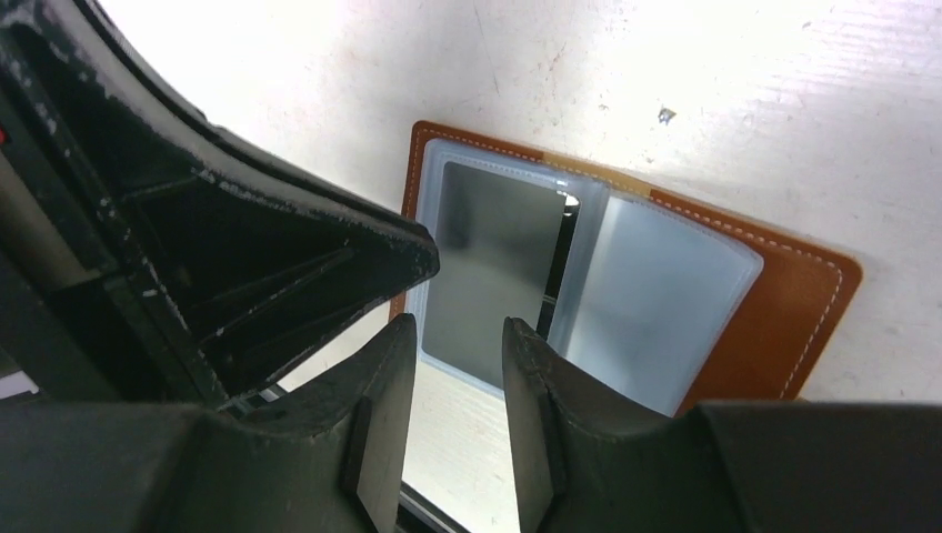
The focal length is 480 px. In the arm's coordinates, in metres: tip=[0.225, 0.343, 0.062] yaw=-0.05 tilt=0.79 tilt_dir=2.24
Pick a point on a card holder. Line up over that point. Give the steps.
Card holder: at (691, 302)
Where the gripper would land: (519, 287)
Offset right in the picture ≈ 0.059 m
Offset up in the picture ≈ 0.005 m, after correcting for the viewing angle (in raw pixels, the point is below the landing spot)
Picture right, in the arm's axes = (cos(yaw), sin(yaw)) = (cos(-0.05), sin(-0.05)) = (0.999, -0.050)
Picture up, in the arm's axes = (-sin(yaw), cos(yaw)) = (0.050, 0.999)
Move = offset right × picture right + offset up × picture up = 0.059 × (0.999, -0.050) + 0.005 × (0.050, 0.999) = (0.059, 0.002) m
Target = tip + move = (0.225, 0.343) + (0.059, 0.002) = (0.284, 0.345) m
Distance to move = √(0.059² + 0.002²) = 0.059 m
Lined up before moving (within 0.02 m)? 0.059 ≥ 0.02, so no
